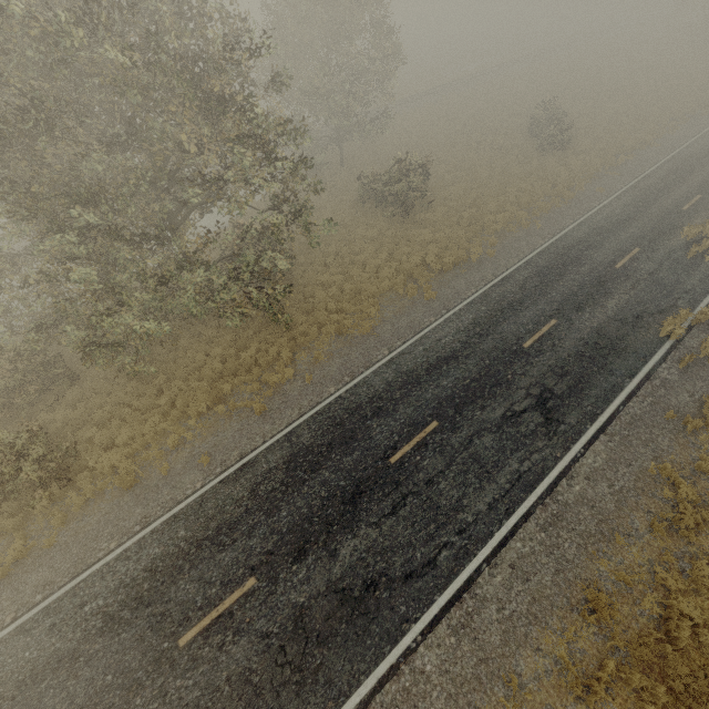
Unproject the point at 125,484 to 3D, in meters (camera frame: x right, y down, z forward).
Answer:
(-8.06, 4.58, 12.48)

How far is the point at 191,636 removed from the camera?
920cm

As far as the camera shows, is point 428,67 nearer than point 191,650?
No

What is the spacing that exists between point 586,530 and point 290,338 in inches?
524

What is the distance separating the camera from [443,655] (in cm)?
852

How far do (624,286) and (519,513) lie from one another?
40.1ft

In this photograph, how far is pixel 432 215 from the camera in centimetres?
2348

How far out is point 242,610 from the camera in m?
9.44

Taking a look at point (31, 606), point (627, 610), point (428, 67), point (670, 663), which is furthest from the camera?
point (428, 67)

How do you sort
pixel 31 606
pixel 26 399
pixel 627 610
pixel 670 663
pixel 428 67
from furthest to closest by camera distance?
pixel 428 67 → pixel 26 399 → pixel 31 606 → pixel 627 610 → pixel 670 663

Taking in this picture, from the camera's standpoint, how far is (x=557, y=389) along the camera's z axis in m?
12.9

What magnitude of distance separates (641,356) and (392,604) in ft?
41.3

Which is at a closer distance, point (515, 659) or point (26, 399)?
point (515, 659)

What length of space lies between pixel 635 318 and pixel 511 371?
20.2 ft

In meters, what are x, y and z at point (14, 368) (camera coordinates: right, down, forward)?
(-14.55, 0.59, 15.20)

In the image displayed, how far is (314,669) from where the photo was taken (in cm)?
848

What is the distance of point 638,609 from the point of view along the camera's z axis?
28.3 ft

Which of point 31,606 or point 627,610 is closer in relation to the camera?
point 627,610

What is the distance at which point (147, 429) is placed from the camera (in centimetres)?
1414

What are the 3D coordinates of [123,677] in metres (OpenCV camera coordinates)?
(-5.73, 8.01, 8.80)

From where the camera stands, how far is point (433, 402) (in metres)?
13.2
